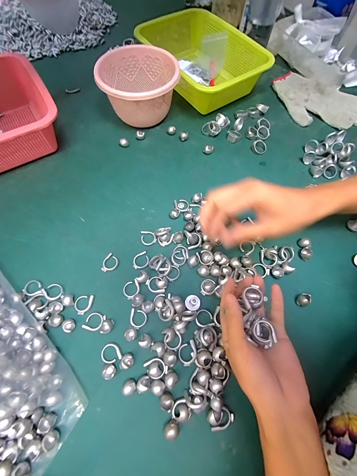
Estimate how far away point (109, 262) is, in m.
0.322
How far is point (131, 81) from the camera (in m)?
0.383
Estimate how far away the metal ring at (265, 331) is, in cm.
23.4
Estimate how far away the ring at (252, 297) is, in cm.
24.9
